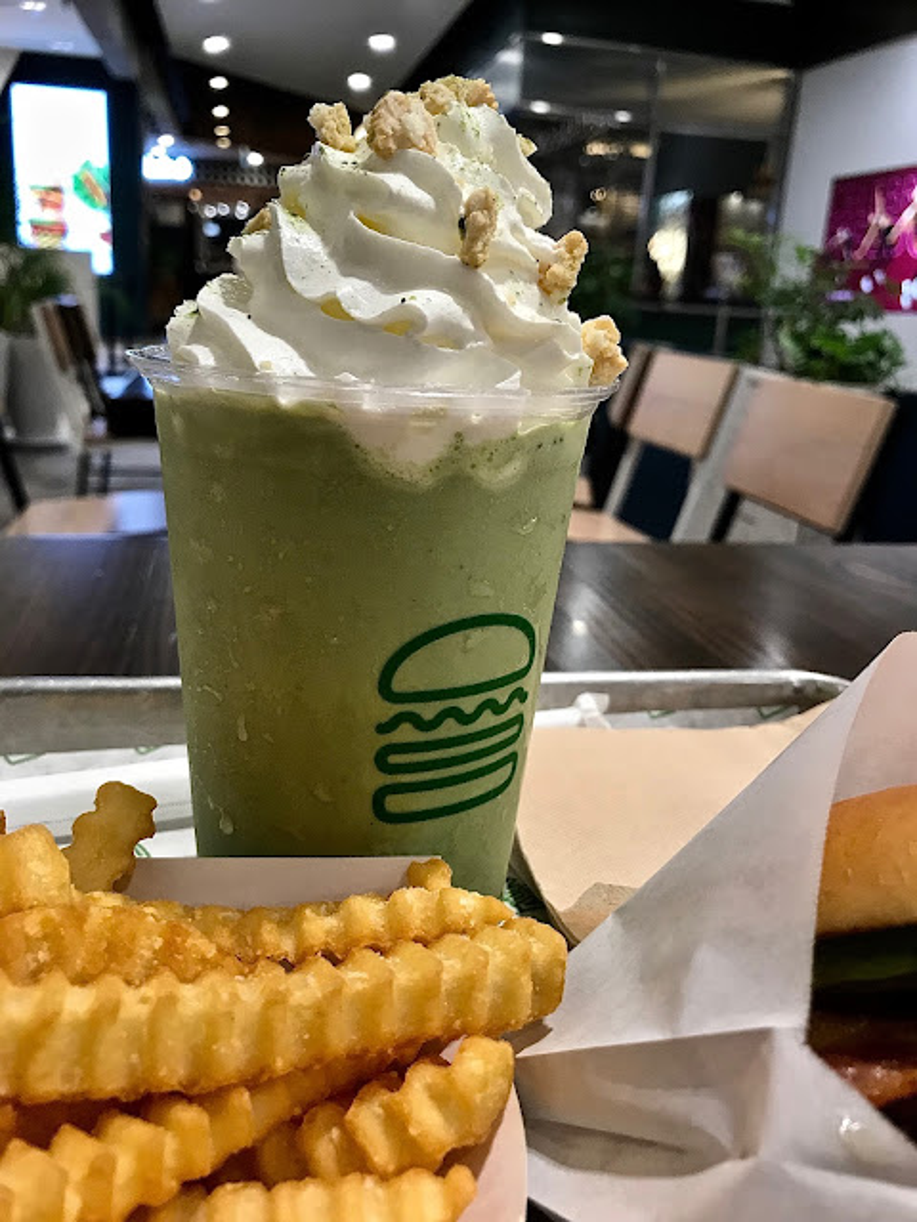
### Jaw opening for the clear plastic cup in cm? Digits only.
9.6

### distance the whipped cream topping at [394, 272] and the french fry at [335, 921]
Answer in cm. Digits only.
13.1

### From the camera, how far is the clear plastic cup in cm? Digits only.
31.4

